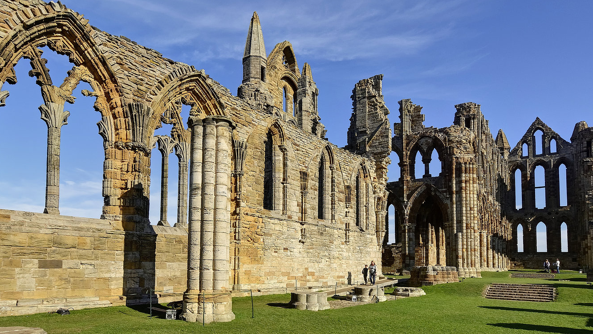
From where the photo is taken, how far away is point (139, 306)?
12.0m

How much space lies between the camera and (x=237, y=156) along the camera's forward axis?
1648 centimetres

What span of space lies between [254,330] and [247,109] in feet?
32.6

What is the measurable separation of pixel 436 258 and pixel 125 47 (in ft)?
112

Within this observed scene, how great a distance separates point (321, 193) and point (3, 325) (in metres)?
14.7

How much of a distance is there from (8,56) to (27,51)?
0.56m

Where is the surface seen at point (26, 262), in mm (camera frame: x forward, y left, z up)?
(10391, 5774, -2042)

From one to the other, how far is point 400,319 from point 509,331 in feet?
7.77

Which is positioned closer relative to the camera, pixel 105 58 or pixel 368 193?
pixel 105 58

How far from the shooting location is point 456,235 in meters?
34.5

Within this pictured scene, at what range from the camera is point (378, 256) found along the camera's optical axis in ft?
86.9

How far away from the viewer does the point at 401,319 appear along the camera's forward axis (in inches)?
429

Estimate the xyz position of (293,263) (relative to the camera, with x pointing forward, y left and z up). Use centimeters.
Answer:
(1859, 11, -369)

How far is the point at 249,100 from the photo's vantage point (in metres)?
22.2

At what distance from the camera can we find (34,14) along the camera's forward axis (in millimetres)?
11210

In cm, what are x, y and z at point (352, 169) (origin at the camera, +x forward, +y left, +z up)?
(2460, -283, -12)

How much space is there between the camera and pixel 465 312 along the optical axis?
12.7m

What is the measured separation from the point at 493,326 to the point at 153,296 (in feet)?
27.0

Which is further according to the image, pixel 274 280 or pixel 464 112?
pixel 464 112

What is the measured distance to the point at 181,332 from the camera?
8477mm

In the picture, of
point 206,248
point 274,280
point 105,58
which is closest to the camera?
point 206,248

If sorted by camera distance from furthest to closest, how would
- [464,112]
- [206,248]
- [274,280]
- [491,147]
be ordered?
[491,147], [464,112], [274,280], [206,248]

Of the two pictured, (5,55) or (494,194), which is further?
(494,194)
